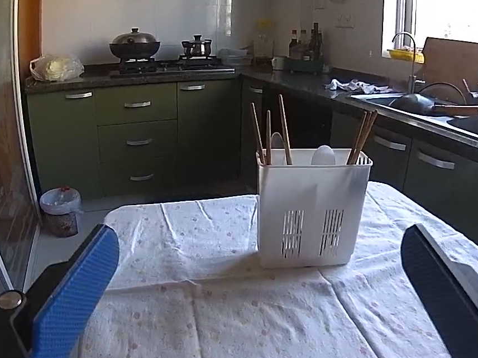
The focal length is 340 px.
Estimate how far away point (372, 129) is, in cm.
109.7
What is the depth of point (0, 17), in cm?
114.6
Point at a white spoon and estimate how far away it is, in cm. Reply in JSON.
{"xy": [324, 154], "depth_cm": 45.6}
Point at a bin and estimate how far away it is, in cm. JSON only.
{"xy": [60, 212], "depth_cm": 155.5}
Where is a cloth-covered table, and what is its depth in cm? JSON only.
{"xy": [262, 354], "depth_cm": 30.4}
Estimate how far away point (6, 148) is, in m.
1.241
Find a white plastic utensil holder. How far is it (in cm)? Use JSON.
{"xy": [312, 214], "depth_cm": 42.6}
